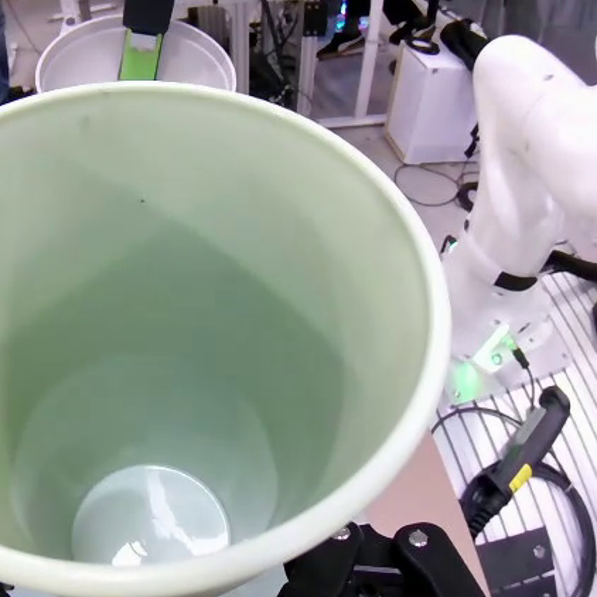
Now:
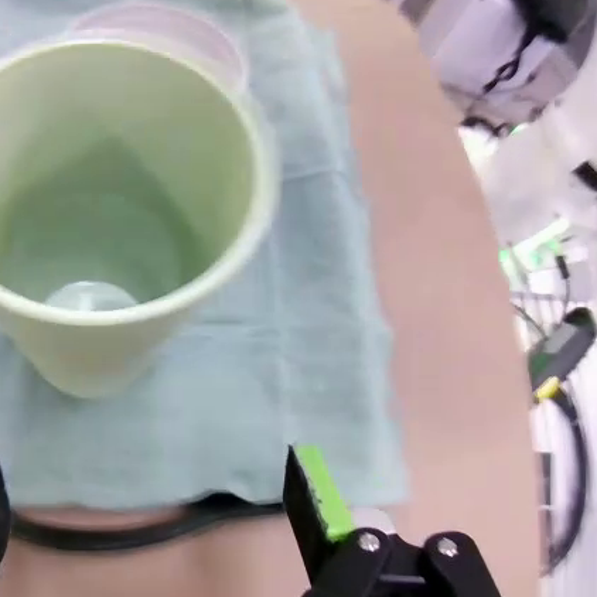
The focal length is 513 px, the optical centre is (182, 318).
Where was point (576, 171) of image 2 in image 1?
[498, 283]
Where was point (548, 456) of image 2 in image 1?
[541, 529]
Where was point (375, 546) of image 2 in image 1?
on the gripper
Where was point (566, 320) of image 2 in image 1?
[538, 401]
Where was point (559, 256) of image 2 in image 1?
[515, 350]
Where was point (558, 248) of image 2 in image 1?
[512, 342]
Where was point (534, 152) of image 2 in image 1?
[461, 274]
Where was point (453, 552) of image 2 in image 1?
on the gripper
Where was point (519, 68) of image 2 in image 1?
hidden
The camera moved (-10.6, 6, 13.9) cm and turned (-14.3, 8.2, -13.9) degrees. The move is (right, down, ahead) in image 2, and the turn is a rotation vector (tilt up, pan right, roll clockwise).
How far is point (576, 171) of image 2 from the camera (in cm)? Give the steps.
Match in image 1: (498, 283)
Lens distortion: too large to triangulate
Depth by eye ≈ 40.3 cm
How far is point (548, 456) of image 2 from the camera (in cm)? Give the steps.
Match in image 1: (541, 529)
Lens distortion: too large to triangulate
Depth by eye ≈ 46.1 cm
